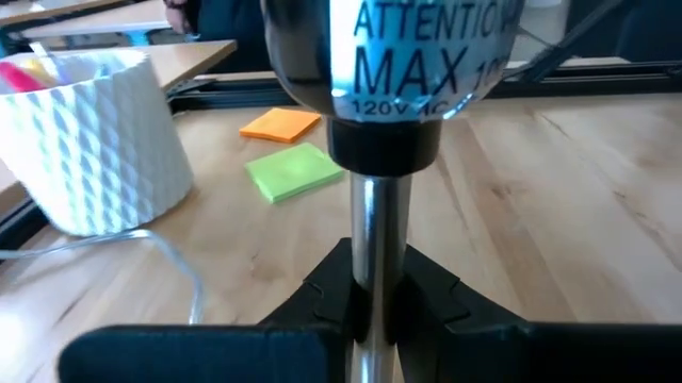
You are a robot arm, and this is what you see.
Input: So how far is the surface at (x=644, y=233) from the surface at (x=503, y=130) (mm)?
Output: 176
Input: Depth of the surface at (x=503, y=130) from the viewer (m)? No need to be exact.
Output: 0.39
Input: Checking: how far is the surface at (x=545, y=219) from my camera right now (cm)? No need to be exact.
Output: 27
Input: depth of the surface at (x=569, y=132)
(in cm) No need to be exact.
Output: 38
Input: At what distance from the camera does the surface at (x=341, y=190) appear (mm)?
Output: 313
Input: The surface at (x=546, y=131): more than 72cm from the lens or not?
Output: no
